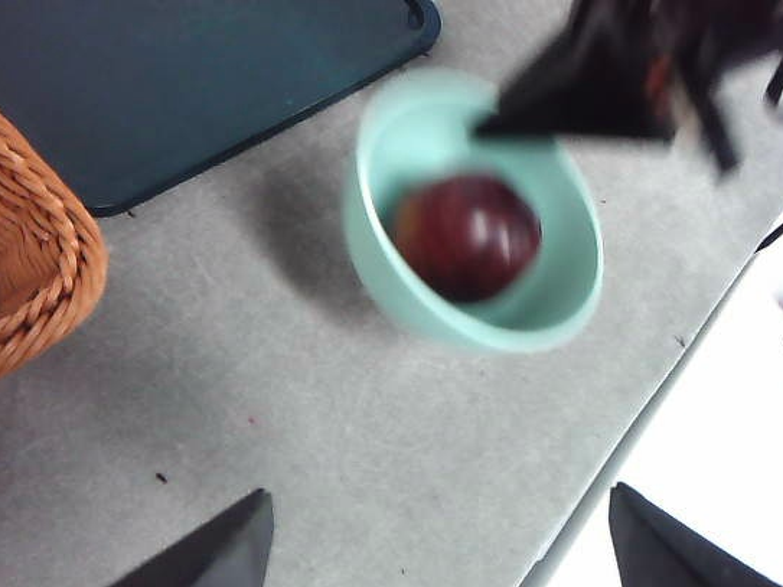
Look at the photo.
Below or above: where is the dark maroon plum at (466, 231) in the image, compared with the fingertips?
above
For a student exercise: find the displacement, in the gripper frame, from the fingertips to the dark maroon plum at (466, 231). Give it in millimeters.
right by 9 / up by 18 / forward by 179
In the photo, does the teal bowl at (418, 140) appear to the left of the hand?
yes
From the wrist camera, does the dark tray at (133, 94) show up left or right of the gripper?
left
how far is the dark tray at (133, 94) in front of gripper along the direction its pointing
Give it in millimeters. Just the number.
236
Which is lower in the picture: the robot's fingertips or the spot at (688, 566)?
the spot at (688, 566)
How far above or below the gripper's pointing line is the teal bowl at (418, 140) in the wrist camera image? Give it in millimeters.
up by 54
